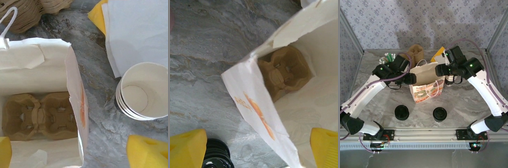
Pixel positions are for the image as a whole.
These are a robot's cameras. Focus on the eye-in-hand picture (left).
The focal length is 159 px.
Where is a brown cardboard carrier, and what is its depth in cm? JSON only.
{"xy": [40, 116], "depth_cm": 35.0}
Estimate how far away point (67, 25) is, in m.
0.46
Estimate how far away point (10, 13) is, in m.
0.36
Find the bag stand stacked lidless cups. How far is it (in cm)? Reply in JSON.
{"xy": [150, 91], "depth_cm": 31.7}
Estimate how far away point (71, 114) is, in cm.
39.4
